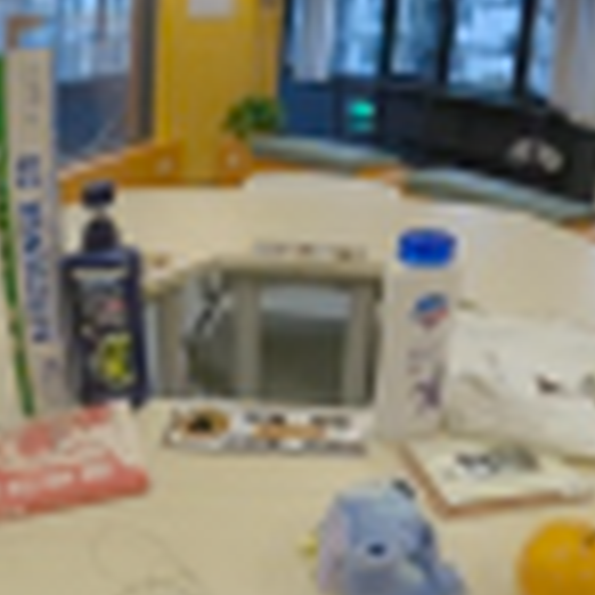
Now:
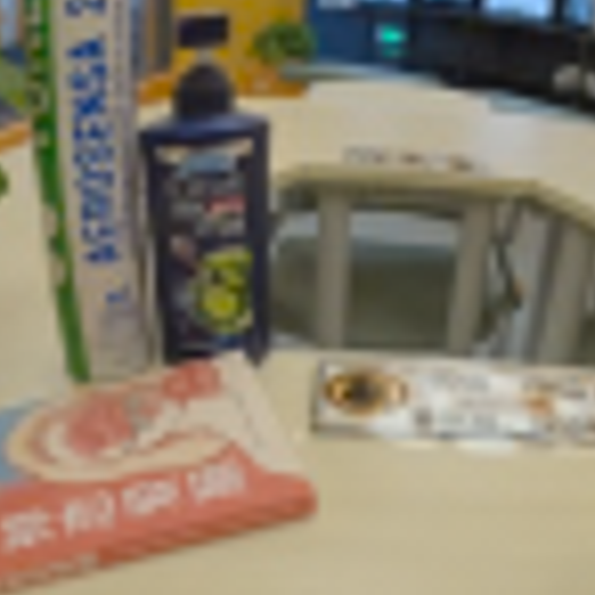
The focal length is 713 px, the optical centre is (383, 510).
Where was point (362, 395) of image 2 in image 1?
[202, 426]
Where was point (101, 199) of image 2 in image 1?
[40, 302]
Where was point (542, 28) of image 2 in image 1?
[499, 102]
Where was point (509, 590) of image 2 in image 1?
[251, 533]
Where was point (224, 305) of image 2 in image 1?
[114, 370]
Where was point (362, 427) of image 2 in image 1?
[194, 445]
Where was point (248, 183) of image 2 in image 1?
[127, 293]
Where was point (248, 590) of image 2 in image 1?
[103, 528]
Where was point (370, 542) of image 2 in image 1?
[178, 506]
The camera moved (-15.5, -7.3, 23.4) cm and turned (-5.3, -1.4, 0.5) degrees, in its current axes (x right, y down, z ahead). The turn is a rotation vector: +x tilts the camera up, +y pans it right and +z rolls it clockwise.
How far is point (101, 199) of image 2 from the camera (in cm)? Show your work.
Match in image 1: (40, 302)
Lens distortion: too large to triangulate
Depth by eye ≈ 38.1 cm
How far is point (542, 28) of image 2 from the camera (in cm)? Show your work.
Match in image 1: (499, 102)
Lens distortion: too large to triangulate
Depth by eye ≈ 392.7 cm
